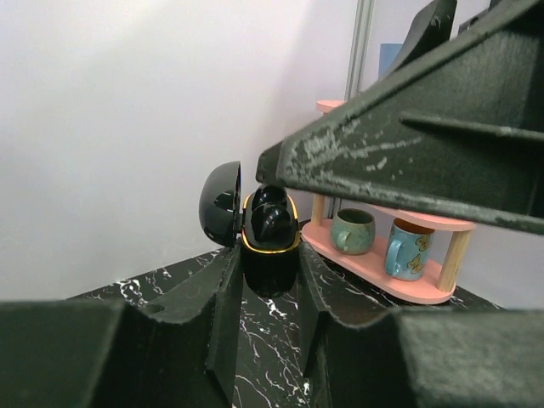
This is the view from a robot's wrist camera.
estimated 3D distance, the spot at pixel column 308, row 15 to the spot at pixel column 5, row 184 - 0.69 m
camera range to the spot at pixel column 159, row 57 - 0.58 m
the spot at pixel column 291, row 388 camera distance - 0.49 m
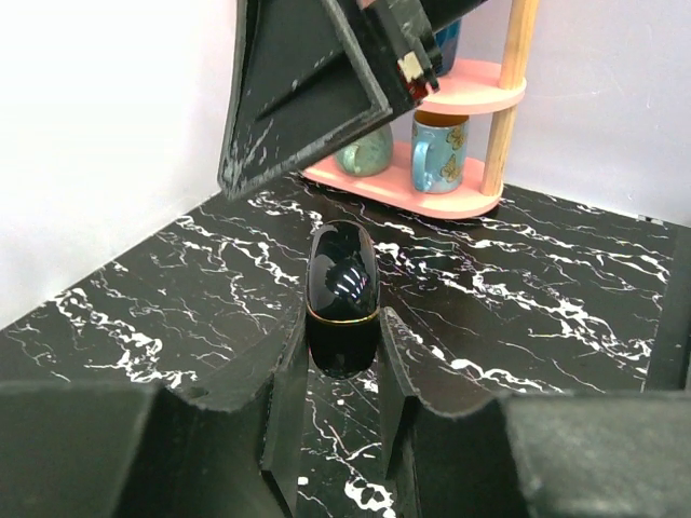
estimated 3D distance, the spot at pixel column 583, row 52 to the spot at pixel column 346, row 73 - 0.65 m
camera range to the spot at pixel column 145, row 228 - 0.69 m
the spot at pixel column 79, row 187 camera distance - 0.58 m
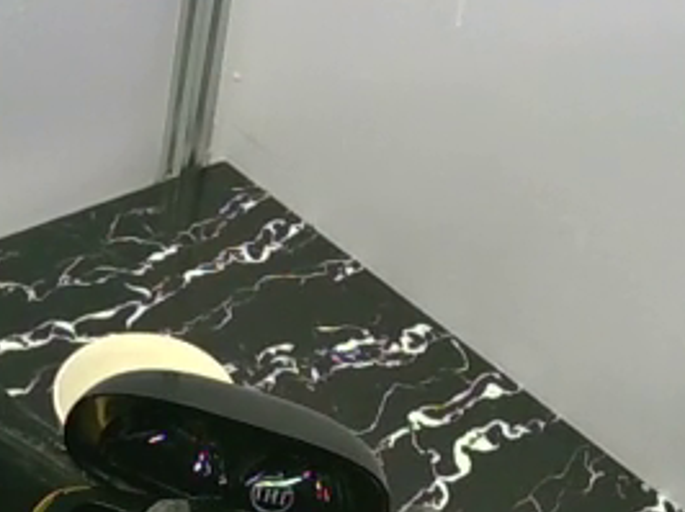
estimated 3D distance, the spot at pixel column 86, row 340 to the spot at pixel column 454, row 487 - 0.29 m
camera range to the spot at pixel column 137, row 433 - 0.16 m
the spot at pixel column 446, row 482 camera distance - 0.70 m
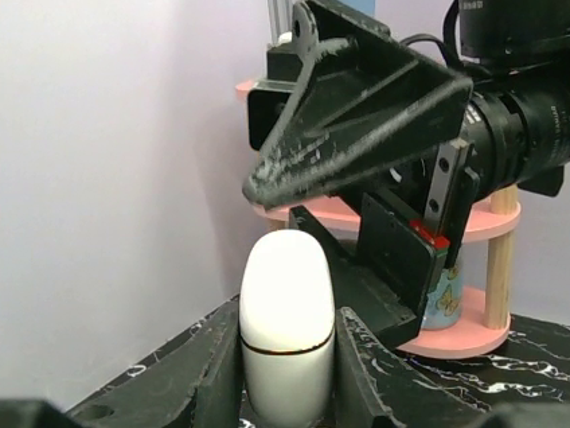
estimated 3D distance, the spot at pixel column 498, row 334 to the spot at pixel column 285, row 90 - 0.54 m
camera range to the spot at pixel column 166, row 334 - 0.82 m
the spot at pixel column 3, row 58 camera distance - 0.57 m
